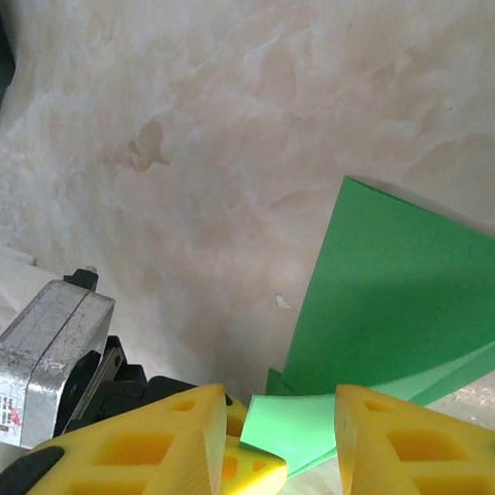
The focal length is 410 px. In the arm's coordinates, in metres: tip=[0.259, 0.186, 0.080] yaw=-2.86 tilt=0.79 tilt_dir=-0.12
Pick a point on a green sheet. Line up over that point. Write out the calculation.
Green sheet: pixel (419, 303)
Where the gripper would land: (412, 327)
Gap right in the picture ~ 0.003 m
Gap up in the picture ~ 0.009 m
Picture right, in the arm's axes = (cos(yaw), sin(yaw)) = (cos(-2.86), sin(-2.86)) = (-0.961, -0.278)
Picture up, in the arm's axes = (-sin(yaw), cos(yaw)) = (0.278, -0.961)
Move = gap right * picture right + gap up * picture up = 0.003 * (-0.961, -0.278) + 0.009 * (0.278, -0.961) = (0.000, -0.009) m
Target = tip + move = (0.259, 0.186) + (0.000, -0.009) = (0.259, 0.177) m
Length of the move = sqrt(0.000**2 + (-0.009)**2) = 0.009 m
Lined up before moving (within 0.02 m)? 0.009 < 0.02, so yes
